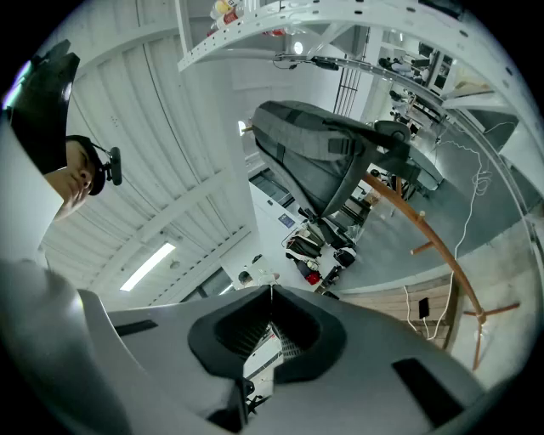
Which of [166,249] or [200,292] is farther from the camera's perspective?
[200,292]

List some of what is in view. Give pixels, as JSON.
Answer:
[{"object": "curved rack pole", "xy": [437, 244]}, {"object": "backpack", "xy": [327, 156]}]

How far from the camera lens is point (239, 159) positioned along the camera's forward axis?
1998 mm

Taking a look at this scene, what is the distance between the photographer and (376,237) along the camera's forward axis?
254.8 cm

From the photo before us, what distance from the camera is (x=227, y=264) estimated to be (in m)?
2.96

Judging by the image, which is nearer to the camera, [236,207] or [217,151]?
[217,151]

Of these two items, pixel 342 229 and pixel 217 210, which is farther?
pixel 342 229

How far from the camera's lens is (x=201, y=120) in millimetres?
1267

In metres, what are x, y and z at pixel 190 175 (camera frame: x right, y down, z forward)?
(-1.164, -0.613, 1.611)

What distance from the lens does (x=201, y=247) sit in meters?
2.63

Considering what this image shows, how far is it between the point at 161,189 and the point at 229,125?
128.4 centimetres

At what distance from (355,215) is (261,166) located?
359.8 centimetres

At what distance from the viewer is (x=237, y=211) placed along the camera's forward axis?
288.2 cm

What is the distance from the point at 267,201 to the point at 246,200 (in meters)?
1.30

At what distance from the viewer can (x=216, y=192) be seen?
215.4cm

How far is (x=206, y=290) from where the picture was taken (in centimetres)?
295.9

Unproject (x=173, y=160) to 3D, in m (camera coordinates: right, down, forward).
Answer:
(-1.250, -0.739, 1.318)

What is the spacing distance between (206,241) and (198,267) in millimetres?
851
